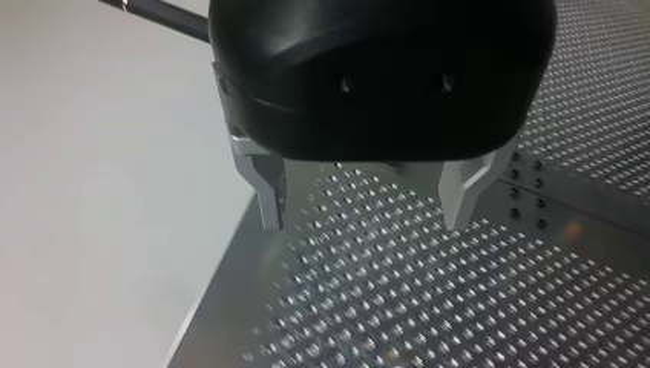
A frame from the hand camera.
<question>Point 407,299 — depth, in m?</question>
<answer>0.395 m</answer>
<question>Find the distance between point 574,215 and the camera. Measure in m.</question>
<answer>0.516 m</answer>
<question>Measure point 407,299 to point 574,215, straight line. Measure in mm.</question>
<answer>246 mm</answer>
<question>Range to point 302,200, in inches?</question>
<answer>16.9 in</answer>
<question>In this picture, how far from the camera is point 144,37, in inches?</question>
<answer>20.1 in</answer>
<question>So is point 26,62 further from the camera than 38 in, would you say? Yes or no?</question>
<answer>no</answer>
